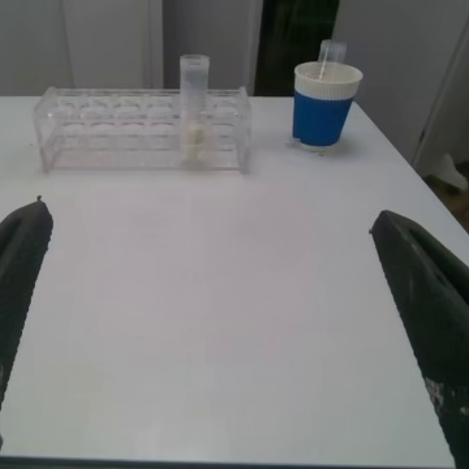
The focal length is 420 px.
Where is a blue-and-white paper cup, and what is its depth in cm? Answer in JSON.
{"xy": [326, 95], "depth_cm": 48.1}
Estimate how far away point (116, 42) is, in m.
1.135
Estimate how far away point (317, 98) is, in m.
0.486
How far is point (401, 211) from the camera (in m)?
0.424
